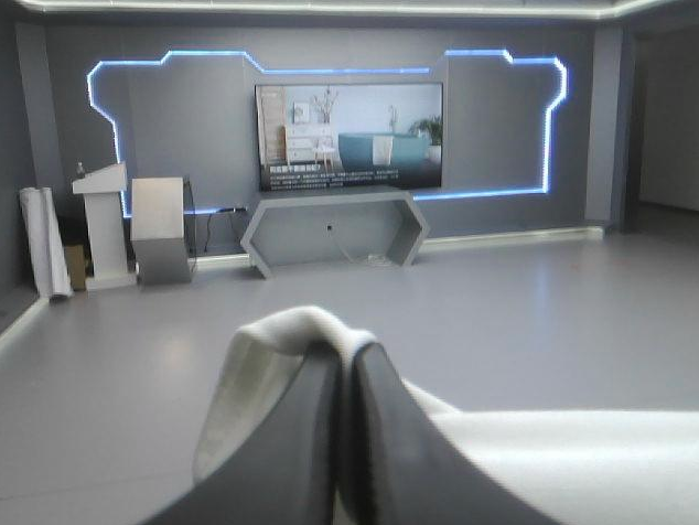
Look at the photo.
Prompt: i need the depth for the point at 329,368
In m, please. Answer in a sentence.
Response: The point at 329,368 lies at roughly 0.102 m from the camera.

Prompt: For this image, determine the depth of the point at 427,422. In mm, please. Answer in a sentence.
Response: The point at 427,422 appears at a camera distance of 86 mm.

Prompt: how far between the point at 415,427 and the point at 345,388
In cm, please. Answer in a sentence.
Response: Between the point at 415,427 and the point at 345,388, the distance is 2.6 cm.

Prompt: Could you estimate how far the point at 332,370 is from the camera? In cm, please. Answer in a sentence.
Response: The point at 332,370 has a depth from the camera of 10.2 cm.

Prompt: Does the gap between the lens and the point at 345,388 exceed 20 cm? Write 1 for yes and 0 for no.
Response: 0

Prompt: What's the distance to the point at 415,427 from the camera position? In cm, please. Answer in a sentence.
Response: From the lens, the point at 415,427 is about 8.3 cm away.

